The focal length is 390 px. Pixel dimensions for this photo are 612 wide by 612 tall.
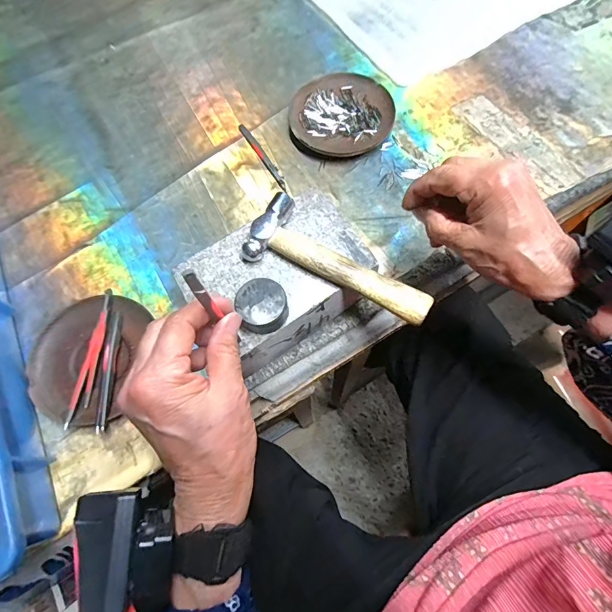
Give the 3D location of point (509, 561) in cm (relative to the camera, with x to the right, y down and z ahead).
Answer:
(12.9, 16.2, 24.5)

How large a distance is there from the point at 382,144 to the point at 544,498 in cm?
37.1

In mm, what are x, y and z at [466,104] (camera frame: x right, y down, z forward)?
(185, -233, 444)

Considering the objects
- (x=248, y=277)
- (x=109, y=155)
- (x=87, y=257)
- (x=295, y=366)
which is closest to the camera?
(x=248, y=277)

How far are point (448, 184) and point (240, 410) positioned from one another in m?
0.196

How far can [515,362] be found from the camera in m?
0.405

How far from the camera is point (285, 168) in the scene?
0.419 meters

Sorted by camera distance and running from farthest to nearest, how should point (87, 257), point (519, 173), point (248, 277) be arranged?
point (87, 257)
point (248, 277)
point (519, 173)

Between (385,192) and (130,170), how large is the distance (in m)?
0.284

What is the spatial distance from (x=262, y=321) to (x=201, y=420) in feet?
0.293

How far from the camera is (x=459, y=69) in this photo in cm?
46.7

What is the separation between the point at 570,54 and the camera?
47.2 cm

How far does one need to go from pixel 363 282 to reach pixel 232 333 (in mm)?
106

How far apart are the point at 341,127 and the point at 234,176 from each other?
133mm

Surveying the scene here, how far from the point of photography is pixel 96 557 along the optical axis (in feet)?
0.592

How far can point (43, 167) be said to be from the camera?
0.435 meters

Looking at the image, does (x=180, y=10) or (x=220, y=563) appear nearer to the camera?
(x=220, y=563)

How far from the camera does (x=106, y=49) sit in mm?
503

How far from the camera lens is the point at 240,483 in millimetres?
212

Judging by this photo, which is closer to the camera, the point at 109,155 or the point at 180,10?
the point at 109,155

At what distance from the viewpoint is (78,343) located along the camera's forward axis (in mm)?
353

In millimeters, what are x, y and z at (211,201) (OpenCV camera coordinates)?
(-101, -112, 411)
